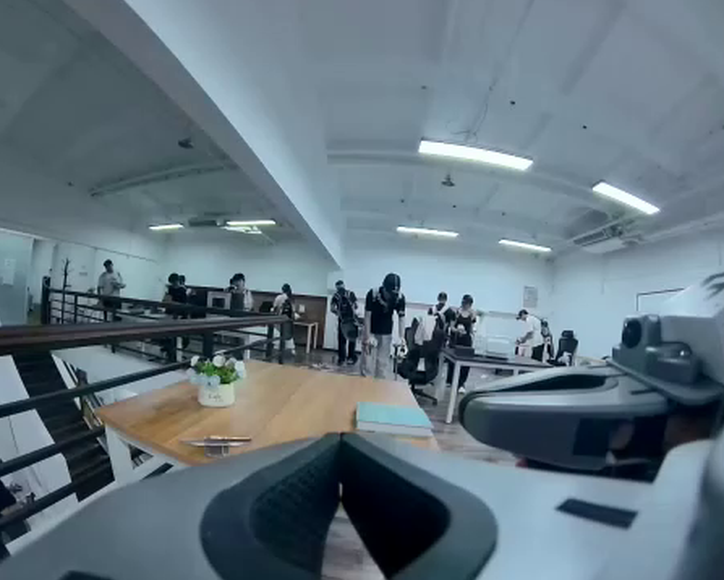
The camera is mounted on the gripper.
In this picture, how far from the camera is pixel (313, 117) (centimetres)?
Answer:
249.2 centimetres
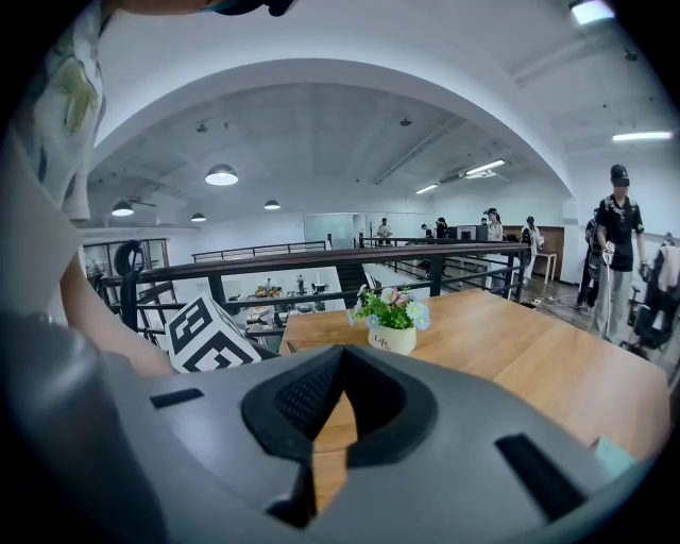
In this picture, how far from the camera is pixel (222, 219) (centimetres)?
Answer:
449.7 centimetres
